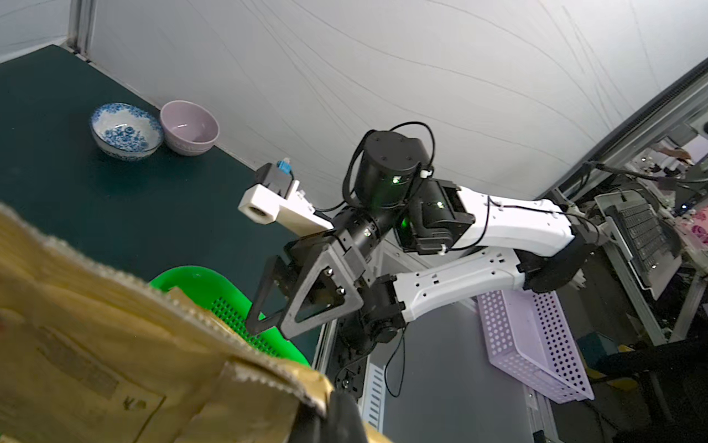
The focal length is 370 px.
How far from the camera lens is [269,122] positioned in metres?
0.794

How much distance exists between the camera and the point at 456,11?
629mm

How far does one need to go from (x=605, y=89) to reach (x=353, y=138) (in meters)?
0.462

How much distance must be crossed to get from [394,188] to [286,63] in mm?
466

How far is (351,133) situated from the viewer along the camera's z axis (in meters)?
0.783

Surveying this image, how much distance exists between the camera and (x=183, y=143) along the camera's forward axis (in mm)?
675

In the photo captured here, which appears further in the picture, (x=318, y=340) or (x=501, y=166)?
(x=501, y=166)

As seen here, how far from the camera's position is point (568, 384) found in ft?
2.839

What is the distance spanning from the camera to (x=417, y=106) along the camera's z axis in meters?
0.731

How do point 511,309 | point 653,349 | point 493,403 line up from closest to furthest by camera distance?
point 493,403 < point 511,309 < point 653,349

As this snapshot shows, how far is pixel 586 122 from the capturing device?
714mm

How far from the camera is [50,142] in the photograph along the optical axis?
1.882ft

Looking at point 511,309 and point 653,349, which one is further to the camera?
point 653,349

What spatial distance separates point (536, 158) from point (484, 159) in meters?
0.098

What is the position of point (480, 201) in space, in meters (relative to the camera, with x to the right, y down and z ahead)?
(0.156, -0.025, 0.476)

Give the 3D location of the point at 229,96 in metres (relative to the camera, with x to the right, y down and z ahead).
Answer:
(-0.271, -0.252, 0.774)

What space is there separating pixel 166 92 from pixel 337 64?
39.4 cm
